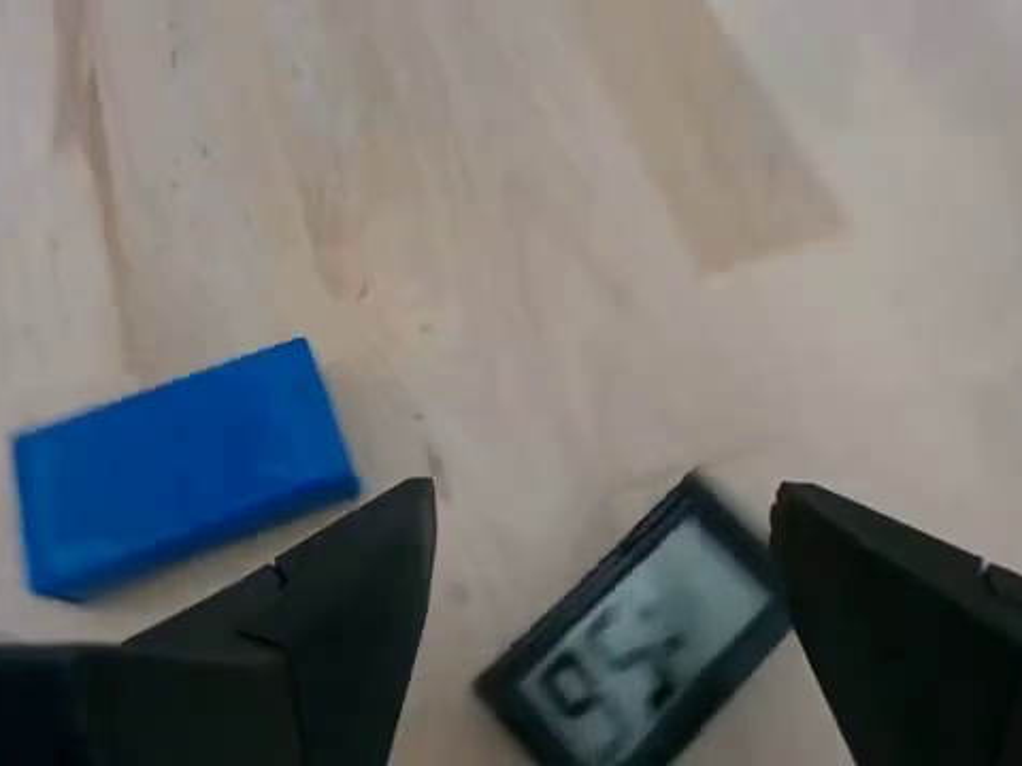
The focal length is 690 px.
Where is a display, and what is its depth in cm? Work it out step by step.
Position in the image: (648, 637)
Edges: (584, 584), (712, 715)
Size in pixels = sqrt((712 - 584)**2 + (715 - 584)**2) = 183 px
Actual size ~ 3.4 cm
Depth = focal length * actual size / size in pixels = 690 * 3.4 / 183 = 12.8 cm
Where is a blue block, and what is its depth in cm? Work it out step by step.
Position in the image: (179, 462)
Edges: (144, 392), (200, 552)
Size in pixels = sqrt((200 - 144)**2 + (552 - 392)**2) = 170 px
Actual size ~ 3.5 cm
Depth = focal length * actual size / size in pixels = 690 * 3.5 / 170 = 14.2 cm
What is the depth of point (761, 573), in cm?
13.9
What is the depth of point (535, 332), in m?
0.17
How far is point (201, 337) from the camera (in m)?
0.17
